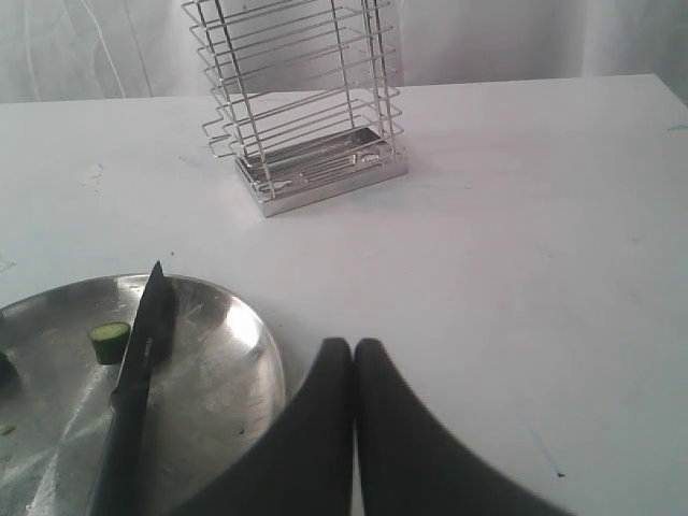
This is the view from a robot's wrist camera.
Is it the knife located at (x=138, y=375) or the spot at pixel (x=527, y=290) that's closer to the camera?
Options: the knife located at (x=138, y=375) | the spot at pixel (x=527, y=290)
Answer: the knife located at (x=138, y=375)
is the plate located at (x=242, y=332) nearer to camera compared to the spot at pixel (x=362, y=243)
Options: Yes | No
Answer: Yes
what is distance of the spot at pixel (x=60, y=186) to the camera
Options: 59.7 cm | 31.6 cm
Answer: 59.7 cm
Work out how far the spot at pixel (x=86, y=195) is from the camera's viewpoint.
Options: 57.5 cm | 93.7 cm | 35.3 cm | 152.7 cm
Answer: 57.5 cm
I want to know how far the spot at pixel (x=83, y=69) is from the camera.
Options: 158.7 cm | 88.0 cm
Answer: 88.0 cm
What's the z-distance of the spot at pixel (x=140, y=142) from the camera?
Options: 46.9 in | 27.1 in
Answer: 27.1 in
